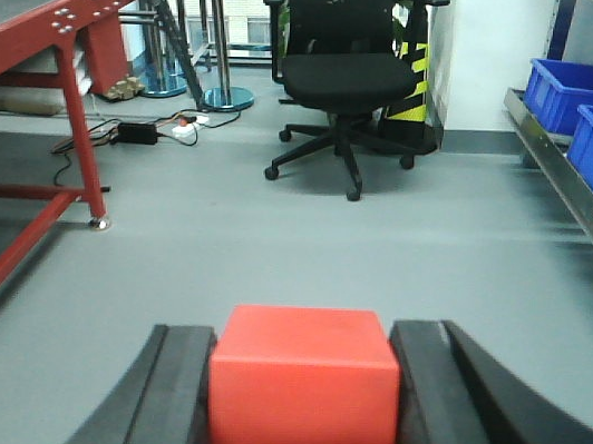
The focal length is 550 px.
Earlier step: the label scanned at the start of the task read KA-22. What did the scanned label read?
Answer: The scanned label read KA-22.
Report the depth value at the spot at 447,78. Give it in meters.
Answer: 2.31
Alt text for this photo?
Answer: Gripper holding a red block above a workshop floor
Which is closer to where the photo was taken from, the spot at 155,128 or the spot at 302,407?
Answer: spot at 302,407
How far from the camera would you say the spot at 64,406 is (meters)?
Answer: 1.34
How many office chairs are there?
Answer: One chair.
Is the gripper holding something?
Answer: Yes, it's holding a red block-like object.
